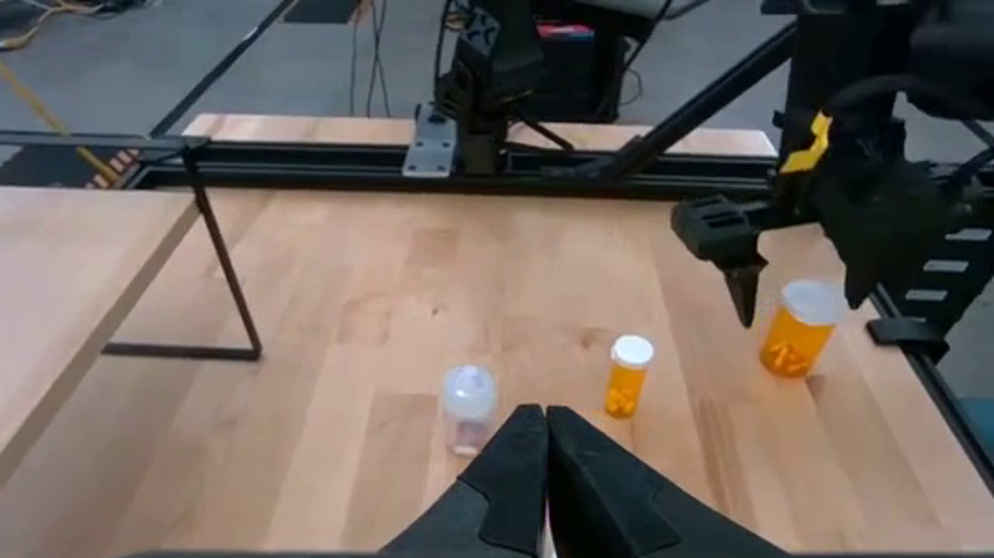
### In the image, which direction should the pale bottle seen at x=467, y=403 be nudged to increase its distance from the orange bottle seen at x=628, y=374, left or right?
left

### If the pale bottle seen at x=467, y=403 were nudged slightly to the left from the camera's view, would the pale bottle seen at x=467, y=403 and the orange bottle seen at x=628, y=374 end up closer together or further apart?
further apart

